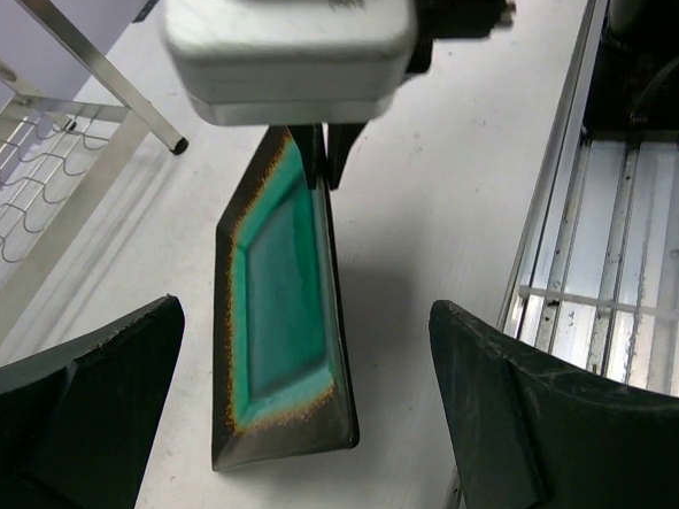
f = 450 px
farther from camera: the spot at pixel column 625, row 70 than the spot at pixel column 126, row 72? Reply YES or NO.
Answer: NO
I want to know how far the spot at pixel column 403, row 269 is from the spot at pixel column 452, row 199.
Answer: Somewhere around 6.8 centimeters.
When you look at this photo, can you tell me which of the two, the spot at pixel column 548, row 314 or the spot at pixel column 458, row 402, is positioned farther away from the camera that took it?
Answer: The spot at pixel column 548, row 314 is further away.
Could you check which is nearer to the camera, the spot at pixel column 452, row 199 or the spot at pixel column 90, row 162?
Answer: Looks like the spot at pixel column 452, row 199.
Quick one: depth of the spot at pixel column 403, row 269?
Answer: I'd estimate 34.4 centimeters.
